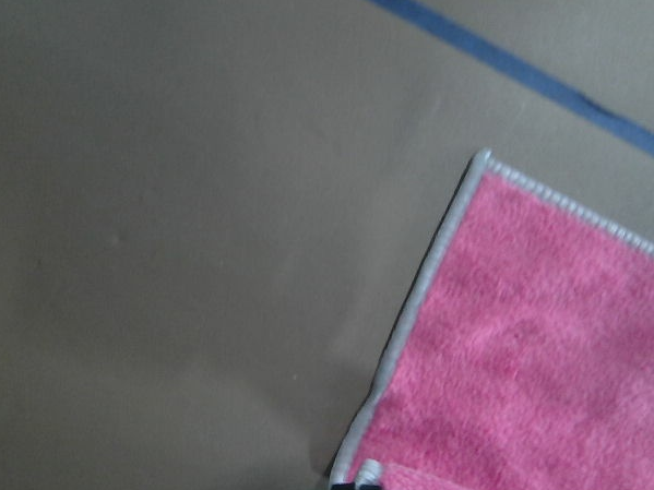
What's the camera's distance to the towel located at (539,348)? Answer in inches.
roughly 8.6 inches
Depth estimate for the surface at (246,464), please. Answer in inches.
roughly 8.0 inches
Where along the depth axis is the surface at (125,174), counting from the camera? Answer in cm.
roughly 20.2 centimeters
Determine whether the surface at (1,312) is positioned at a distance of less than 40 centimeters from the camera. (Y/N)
Y
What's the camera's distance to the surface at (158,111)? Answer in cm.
roughly 20.5 centimeters
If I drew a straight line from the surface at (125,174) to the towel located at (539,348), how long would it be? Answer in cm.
roughly 18.8 centimeters
